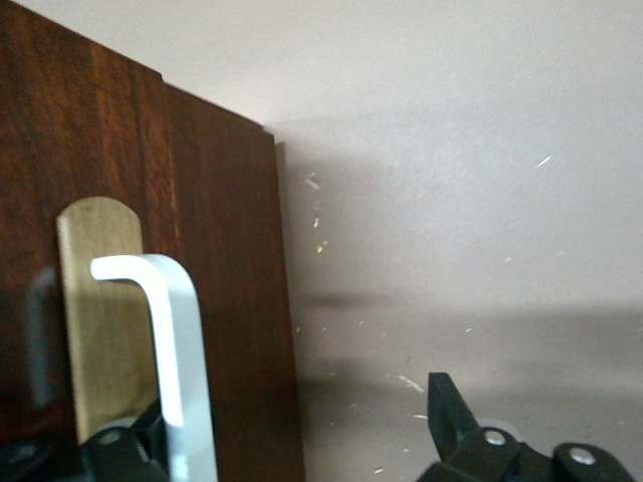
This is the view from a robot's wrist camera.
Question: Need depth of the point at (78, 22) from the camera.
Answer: 14.5 in.

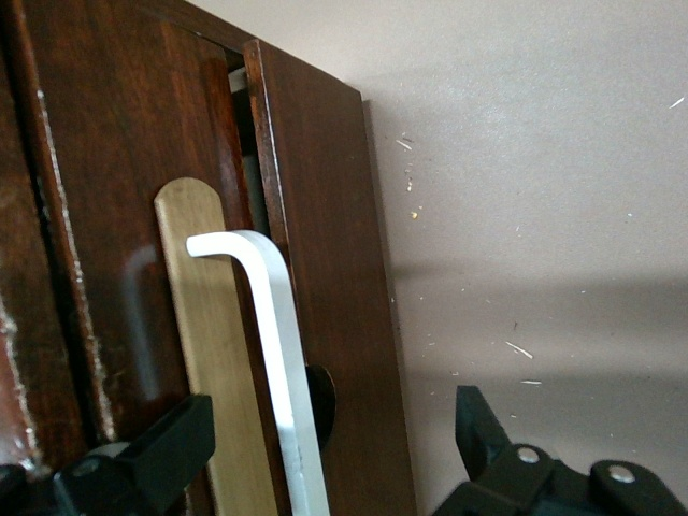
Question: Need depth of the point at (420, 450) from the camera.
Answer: 11.5 in.

